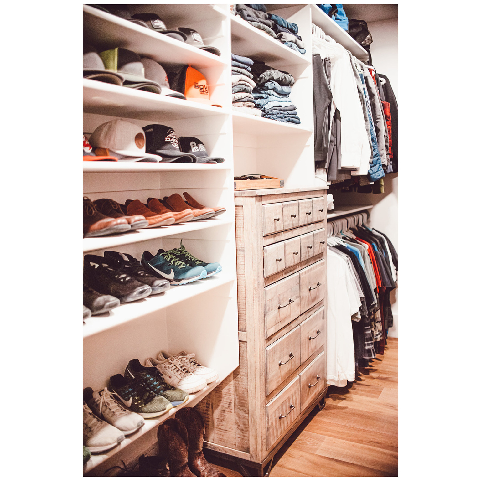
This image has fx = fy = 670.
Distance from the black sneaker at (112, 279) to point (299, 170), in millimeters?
1474 millimeters
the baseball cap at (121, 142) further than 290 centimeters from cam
nope
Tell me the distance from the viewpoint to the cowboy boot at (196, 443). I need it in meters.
2.599 meters
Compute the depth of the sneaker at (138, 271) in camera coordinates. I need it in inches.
91.3 inches
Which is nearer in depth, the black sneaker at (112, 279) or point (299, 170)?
the black sneaker at (112, 279)
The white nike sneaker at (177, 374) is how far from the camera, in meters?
2.513 meters
